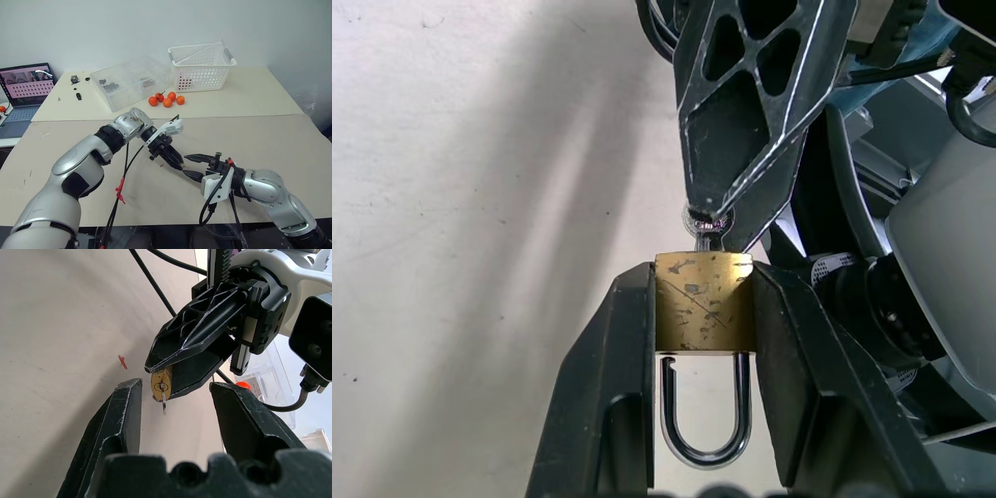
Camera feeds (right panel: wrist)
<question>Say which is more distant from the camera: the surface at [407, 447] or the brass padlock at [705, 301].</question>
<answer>surface at [407, 447]</answer>
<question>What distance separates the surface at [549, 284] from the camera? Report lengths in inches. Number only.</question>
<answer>6.3</answer>
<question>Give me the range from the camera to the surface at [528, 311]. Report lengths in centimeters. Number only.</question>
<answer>15.1</answer>
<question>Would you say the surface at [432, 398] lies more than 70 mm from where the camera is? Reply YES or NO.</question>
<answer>YES</answer>
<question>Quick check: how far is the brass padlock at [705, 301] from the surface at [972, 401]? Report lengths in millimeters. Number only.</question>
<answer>367</answer>
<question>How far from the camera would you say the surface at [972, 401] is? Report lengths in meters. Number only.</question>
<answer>0.333</answer>
